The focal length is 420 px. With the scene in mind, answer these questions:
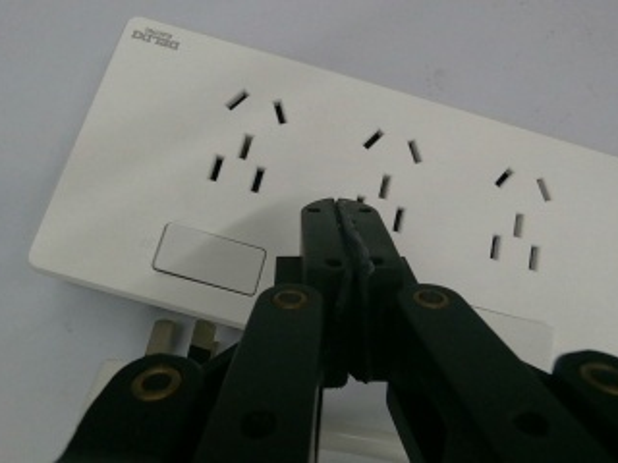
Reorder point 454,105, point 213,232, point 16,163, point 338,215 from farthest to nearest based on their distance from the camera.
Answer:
1. point 454,105
2. point 16,163
3. point 213,232
4. point 338,215

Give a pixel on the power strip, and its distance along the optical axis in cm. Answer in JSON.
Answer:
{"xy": [437, 155], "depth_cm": 13.4}

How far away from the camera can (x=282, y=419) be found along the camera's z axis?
51mm

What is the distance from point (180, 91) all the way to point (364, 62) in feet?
0.25

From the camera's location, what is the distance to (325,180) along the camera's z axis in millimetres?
128

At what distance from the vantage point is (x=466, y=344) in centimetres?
6.4

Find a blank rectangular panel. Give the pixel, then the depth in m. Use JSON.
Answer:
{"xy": [209, 259], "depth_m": 0.119}

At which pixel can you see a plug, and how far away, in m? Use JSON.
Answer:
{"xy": [161, 338], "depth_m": 0.129}

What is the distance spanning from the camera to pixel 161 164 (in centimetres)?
12.4

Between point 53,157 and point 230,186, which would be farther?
point 53,157

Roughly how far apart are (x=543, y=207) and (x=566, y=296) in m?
0.03

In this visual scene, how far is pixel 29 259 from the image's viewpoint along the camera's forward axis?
0.377ft

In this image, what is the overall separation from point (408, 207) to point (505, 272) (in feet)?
0.12

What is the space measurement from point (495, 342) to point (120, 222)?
0.10 meters

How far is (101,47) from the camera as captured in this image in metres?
0.16

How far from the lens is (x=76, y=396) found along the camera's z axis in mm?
131

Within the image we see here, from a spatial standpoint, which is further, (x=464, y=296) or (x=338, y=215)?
(x=464, y=296)

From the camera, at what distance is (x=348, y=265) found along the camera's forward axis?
0.09 m

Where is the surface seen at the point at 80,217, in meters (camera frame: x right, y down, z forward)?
(-0.065, -0.004, 0.119)

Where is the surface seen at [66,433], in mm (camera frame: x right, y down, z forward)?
(-75, 63, 128)
